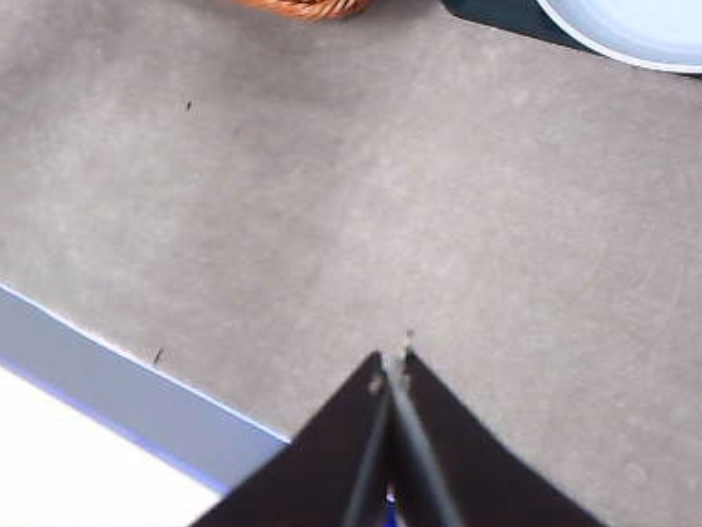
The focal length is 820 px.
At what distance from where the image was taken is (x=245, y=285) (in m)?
0.475

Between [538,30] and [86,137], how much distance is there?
306mm

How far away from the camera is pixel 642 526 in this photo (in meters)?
0.358

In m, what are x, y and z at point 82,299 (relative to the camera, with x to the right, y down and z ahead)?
(-0.165, 0.022, 0.521)

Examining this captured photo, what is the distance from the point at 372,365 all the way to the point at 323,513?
0.134 feet

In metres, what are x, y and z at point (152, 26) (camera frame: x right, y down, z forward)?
(-0.134, -0.161, 0.556)

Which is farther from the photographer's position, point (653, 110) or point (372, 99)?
point (372, 99)

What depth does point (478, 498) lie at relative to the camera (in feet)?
0.283

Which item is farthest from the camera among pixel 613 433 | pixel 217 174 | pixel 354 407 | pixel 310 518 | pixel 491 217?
pixel 217 174

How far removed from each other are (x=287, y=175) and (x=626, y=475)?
0.245 m

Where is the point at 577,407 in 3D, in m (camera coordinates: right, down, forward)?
(0.105, 0.067, 0.381)

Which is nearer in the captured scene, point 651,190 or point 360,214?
point 651,190

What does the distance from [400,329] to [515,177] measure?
0.324 feet

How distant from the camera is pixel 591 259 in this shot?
0.394m

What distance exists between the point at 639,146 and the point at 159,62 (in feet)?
1.038

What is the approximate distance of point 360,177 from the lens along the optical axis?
461 millimetres

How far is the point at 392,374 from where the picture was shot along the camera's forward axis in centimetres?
12.6

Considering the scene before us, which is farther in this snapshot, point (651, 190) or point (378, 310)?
point (378, 310)

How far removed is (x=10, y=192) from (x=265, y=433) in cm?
26.1

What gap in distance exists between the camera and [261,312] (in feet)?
1.527

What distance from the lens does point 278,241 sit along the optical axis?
1.551ft

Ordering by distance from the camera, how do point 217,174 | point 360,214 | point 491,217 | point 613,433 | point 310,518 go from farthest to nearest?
point 217,174
point 360,214
point 491,217
point 613,433
point 310,518

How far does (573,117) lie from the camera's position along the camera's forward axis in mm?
415
